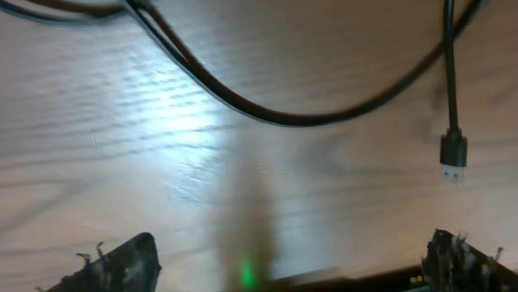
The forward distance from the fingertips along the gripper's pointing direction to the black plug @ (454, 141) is 14.0 cm.
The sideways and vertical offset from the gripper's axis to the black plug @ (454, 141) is 11.4 cm right and 2.3 cm down.
